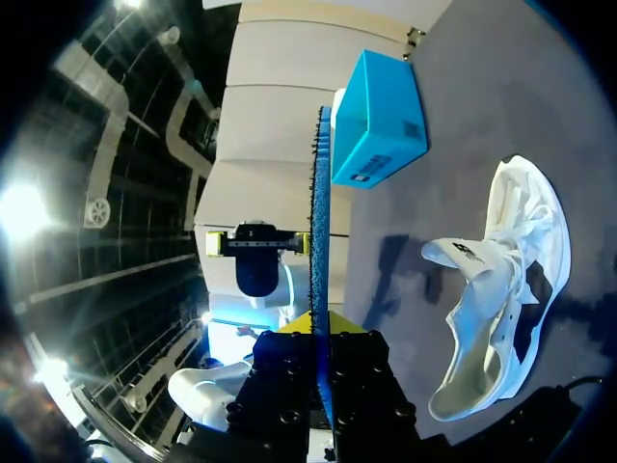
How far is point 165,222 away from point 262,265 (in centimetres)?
547.5

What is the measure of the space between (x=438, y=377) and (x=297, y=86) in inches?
86.36

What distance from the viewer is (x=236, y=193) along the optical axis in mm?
1654

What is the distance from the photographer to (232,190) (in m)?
1.658

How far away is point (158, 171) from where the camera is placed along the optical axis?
351.2 cm

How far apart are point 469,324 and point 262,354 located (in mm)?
185

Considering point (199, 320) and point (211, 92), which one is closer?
point (211, 92)

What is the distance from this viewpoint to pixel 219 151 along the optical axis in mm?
1736

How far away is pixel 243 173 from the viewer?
1742 mm

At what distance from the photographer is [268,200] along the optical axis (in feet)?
5.498

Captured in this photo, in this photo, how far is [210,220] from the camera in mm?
1525

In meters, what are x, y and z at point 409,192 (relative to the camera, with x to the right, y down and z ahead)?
(0.207, -0.107, 0.442)

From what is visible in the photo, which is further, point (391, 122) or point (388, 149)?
point (388, 149)

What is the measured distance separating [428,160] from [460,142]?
3.96 inches

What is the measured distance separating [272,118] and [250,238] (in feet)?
5.963

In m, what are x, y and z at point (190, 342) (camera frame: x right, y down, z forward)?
(-4.373, 3.510, 5.038)

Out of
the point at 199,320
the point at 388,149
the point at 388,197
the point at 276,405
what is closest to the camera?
the point at 276,405

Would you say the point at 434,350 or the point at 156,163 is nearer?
the point at 434,350

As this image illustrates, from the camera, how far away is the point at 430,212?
36.2 cm

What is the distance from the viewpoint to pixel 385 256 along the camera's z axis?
55.6 centimetres

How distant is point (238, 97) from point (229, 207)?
43.90 inches

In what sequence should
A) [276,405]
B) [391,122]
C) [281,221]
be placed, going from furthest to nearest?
1. [281,221]
2. [391,122]
3. [276,405]

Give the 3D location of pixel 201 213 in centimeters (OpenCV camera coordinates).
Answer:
(-103.6, -20.5, 152.9)
